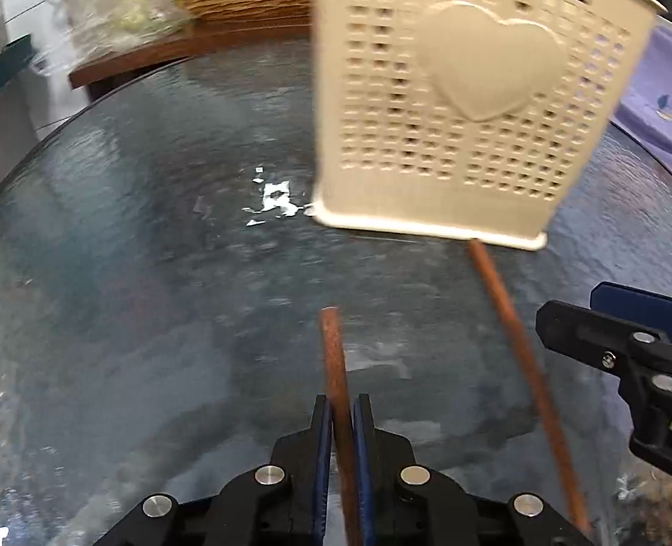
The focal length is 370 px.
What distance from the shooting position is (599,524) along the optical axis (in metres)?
0.093

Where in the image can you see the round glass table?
(119,292)

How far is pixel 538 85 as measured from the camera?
4.59 inches

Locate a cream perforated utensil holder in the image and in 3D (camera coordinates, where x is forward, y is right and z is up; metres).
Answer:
[464,107], at (0.132, 0.051, 0.068)

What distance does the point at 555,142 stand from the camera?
0.458ft

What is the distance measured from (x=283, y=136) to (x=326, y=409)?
8.25 inches

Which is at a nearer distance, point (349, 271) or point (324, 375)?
point (324, 375)

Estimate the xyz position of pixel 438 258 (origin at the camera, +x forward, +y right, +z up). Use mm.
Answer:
(181, 52, 8)

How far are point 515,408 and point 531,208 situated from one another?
0.102m

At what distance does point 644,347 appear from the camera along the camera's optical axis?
7.0 cm

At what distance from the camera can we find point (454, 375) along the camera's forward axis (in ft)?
0.458

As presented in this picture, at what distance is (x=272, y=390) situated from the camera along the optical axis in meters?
0.133

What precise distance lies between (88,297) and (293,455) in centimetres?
14.2

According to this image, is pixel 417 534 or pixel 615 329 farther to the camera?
pixel 615 329

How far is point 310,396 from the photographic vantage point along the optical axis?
13.2 cm

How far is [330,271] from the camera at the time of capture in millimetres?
173

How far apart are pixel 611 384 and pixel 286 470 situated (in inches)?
6.21

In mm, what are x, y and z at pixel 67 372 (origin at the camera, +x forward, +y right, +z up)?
(131, -124, -42)

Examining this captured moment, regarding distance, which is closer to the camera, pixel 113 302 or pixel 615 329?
pixel 615 329
